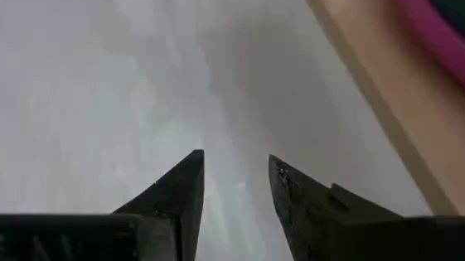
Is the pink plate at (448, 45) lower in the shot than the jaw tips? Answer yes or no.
No.

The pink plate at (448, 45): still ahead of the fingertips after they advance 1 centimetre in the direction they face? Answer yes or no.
Yes

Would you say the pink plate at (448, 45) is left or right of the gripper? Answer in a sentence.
With respect to the fingers, the pink plate at (448, 45) is located on the right.

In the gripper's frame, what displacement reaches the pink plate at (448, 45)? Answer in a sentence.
In the end effector's own frame, reaching the pink plate at (448, 45) takes a move of 10.2 cm right, 4.2 cm up and 3.2 cm forward.

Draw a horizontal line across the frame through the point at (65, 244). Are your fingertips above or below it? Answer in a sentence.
The fingertips appear above the point at (65, 244) in the frame.

